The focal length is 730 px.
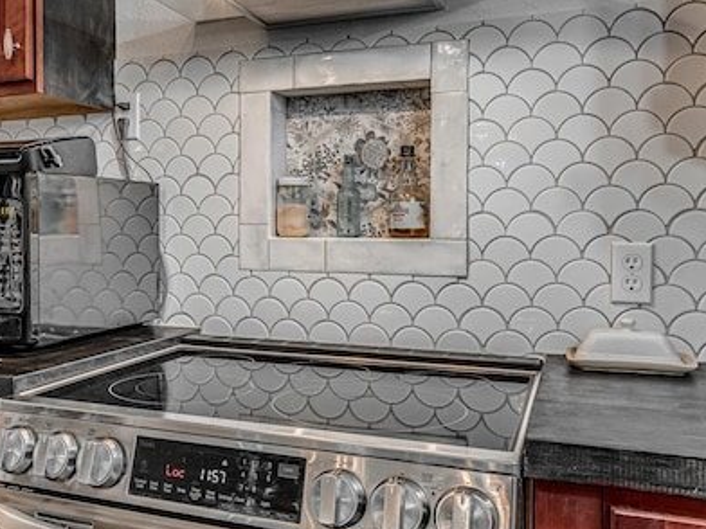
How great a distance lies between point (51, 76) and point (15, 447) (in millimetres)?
862

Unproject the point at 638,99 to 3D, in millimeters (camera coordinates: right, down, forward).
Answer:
(548, -320, 1480)

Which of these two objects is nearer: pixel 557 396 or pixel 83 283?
pixel 557 396

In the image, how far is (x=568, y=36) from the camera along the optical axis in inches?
59.2

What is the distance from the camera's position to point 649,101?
1.48 meters

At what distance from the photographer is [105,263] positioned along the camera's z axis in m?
1.58

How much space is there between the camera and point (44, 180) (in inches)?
53.6

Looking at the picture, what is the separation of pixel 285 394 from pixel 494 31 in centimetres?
86

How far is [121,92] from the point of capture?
1.83 meters

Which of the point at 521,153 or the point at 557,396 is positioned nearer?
the point at 557,396

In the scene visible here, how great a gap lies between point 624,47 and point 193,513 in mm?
1174

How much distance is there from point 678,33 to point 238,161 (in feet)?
3.11

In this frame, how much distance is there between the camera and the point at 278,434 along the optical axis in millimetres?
1001

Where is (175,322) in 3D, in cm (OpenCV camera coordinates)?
(-44, 15, 179)

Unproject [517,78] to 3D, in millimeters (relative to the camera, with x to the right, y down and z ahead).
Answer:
(333, -382, 1537)

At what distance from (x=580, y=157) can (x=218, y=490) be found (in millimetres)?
970

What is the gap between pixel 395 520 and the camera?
92 centimetres

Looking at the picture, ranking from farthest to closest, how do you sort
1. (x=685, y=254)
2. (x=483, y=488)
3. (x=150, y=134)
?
(x=150, y=134) > (x=685, y=254) > (x=483, y=488)

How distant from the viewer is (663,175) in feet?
4.85

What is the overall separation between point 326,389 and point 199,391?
9.0 inches

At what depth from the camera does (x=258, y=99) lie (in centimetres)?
170

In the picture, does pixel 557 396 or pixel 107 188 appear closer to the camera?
pixel 557 396

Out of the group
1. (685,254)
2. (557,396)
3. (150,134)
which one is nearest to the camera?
(557,396)
